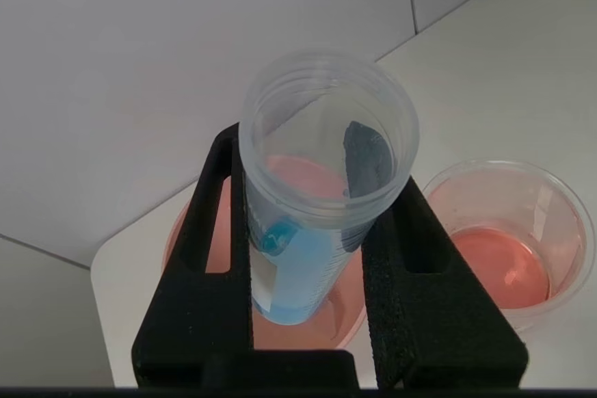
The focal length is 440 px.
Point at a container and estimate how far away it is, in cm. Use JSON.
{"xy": [512, 215], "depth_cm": 28.8}
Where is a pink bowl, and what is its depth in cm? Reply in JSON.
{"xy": [327, 331], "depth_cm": 30.3}
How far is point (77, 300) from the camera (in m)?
0.49
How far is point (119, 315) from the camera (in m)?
0.40
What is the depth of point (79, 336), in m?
0.56
